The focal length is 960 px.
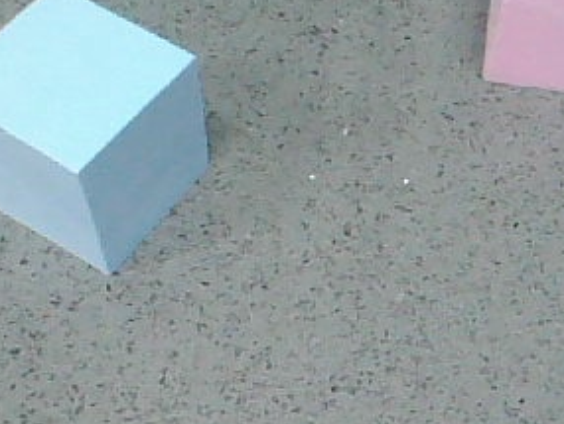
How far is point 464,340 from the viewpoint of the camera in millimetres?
329

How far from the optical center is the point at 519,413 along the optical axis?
313 mm

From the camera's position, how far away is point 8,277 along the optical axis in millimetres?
345

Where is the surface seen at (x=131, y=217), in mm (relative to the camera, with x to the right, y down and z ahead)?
(-52, 2, 337)

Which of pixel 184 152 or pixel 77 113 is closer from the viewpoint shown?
pixel 77 113

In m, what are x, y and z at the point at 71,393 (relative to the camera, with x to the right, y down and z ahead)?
(-0.069, 0.060, 0.319)

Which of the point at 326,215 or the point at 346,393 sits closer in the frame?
the point at 346,393

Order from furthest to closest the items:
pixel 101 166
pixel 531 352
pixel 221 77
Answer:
pixel 221 77, pixel 531 352, pixel 101 166

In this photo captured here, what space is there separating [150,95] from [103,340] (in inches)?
3.33

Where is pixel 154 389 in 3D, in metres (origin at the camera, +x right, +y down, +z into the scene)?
(-0.042, 0.059, 0.320)

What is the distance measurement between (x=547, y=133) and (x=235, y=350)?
0.503ft

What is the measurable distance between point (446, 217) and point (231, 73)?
10.9 cm

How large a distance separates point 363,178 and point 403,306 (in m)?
0.057

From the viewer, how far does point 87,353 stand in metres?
0.327

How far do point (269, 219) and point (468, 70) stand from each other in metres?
0.111

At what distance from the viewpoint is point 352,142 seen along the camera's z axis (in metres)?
0.379

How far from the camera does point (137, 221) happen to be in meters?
0.342

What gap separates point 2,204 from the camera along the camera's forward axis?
354 millimetres

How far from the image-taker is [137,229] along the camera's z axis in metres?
0.345

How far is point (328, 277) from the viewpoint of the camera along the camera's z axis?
344 millimetres

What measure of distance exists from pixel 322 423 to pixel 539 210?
119 millimetres

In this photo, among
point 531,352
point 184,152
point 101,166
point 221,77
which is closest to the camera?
point 101,166

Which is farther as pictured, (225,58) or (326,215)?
(225,58)
